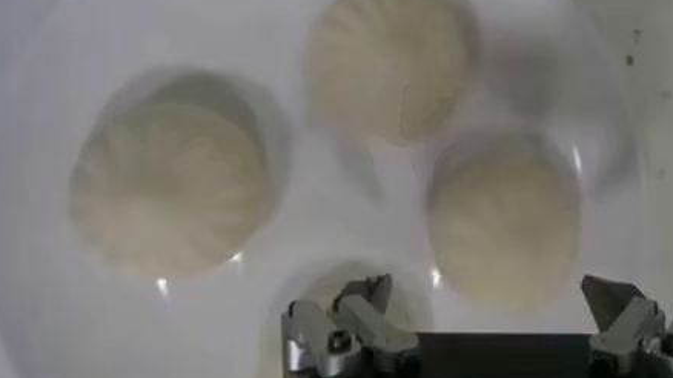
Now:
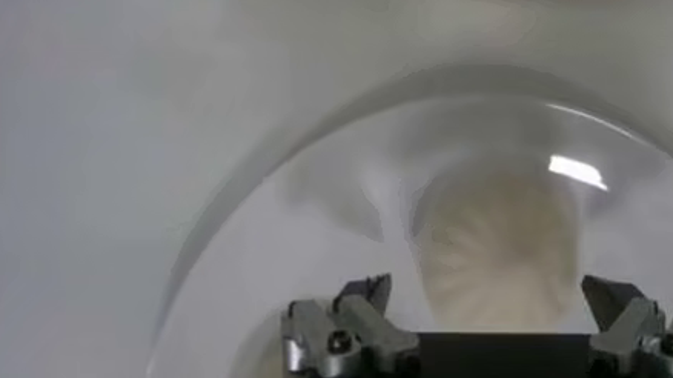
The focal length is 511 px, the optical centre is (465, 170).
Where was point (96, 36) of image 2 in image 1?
out of view
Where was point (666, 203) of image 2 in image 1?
[566, 55]
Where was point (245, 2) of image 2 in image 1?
out of view
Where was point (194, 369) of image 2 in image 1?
[59, 108]
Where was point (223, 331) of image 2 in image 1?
[96, 77]
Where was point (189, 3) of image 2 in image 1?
out of view
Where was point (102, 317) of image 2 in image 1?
out of view
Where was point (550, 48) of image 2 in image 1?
out of view
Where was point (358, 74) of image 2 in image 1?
out of view
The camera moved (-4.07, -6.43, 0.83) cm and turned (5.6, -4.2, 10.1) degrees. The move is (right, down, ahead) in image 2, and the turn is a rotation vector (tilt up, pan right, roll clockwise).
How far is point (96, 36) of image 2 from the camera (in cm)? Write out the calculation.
In image 1: out of view, so can't triangulate
Depth ≈ 25.3 cm
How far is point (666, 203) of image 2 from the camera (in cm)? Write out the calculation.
In image 1: (566, 55)
Lens distortion: small
Without the rotation = (566, 55) rotated by (-5.6, 4.2, -10.1) degrees = (586, 86)
Parallax in y = 86 − 203 = -117 px
Pixels from centre = 86 − 170 = -84 px
Depth = (focal length × move down − pixels from centre × move ahead) ÷ parallax = (511 × (-6.43) − (-84) × 0.83) ÷ (-117) = (-3285.73 − (-69.72)) ÷ (-117) = -3216.01 ÷ (-117) = 27.5 cm
